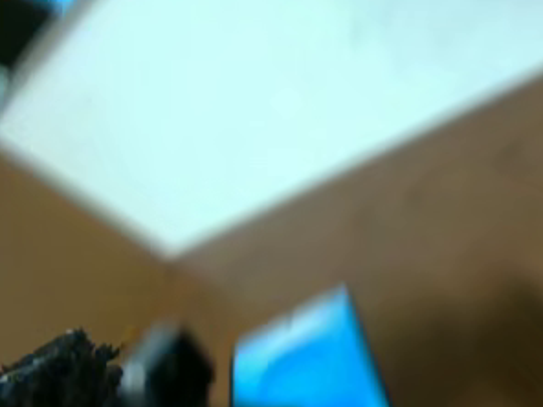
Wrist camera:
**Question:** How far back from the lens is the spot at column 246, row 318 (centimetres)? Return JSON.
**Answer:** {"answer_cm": 74.2}

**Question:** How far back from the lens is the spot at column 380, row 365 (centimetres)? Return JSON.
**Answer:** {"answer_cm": 50.1}

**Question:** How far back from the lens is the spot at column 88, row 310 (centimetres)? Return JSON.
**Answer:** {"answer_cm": 100.3}

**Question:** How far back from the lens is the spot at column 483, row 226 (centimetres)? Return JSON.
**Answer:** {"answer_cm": 49.6}

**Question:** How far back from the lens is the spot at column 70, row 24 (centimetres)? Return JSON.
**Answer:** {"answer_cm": 75.6}

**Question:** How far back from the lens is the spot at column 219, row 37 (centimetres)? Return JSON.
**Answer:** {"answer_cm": 67.2}

